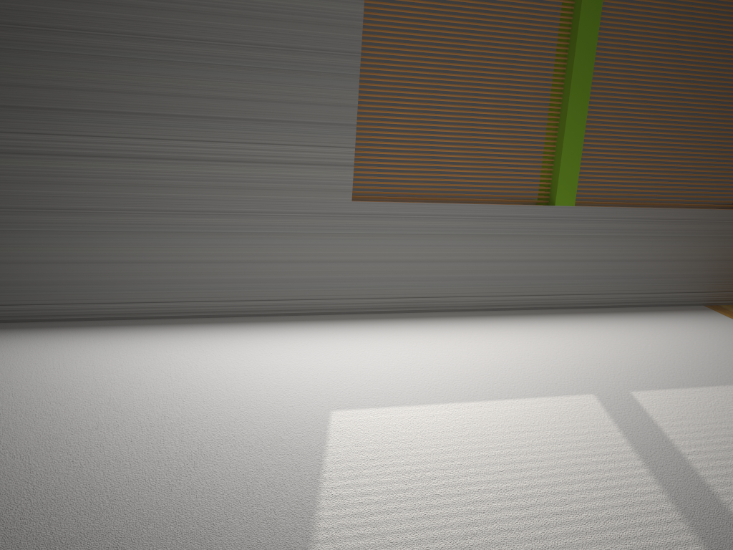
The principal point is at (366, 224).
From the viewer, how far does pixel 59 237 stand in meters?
3.18

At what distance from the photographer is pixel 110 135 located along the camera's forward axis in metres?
3.14

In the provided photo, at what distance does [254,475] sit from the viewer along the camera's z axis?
6.90ft

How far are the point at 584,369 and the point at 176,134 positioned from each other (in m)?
2.36

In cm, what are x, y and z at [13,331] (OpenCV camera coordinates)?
(-174, 53, 312)

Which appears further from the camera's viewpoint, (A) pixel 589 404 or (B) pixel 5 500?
(A) pixel 589 404

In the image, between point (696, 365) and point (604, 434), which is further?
point (696, 365)

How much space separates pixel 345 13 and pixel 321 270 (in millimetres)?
1391

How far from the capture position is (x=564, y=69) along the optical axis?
148 inches

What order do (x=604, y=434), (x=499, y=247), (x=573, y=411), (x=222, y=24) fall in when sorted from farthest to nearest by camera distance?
(x=499, y=247)
(x=222, y=24)
(x=573, y=411)
(x=604, y=434)

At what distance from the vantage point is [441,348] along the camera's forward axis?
3266 mm

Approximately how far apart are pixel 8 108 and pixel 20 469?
1741 mm

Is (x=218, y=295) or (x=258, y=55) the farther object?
(x=218, y=295)

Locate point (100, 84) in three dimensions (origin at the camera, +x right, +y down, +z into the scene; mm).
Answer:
(-1292, -681, 3075)

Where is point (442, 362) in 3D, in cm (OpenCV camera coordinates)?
(37, 68, 309)

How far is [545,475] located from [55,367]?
2081 millimetres

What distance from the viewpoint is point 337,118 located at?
340cm

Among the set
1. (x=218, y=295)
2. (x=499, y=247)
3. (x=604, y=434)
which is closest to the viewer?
(x=604, y=434)

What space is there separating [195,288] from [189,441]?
125cm

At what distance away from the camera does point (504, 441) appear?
2.42 m

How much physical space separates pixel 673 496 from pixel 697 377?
1.15 meters

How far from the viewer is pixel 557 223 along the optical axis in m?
3.87

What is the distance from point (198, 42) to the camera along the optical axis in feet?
10.3
